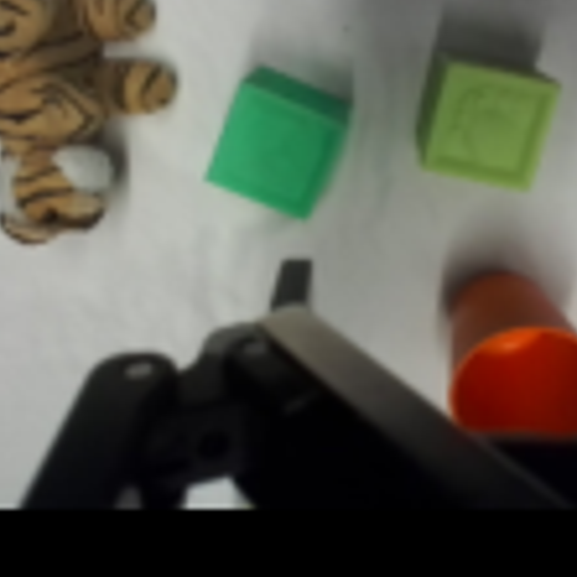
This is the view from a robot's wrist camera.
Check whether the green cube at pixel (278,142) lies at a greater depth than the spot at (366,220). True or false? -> false
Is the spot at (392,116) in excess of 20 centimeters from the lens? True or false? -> true
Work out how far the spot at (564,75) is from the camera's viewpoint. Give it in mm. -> 312 millimeters
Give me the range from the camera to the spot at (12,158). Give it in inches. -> 12.6 inches
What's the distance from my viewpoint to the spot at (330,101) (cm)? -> 31.9 centimeters
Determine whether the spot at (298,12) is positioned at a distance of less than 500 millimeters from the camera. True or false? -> true
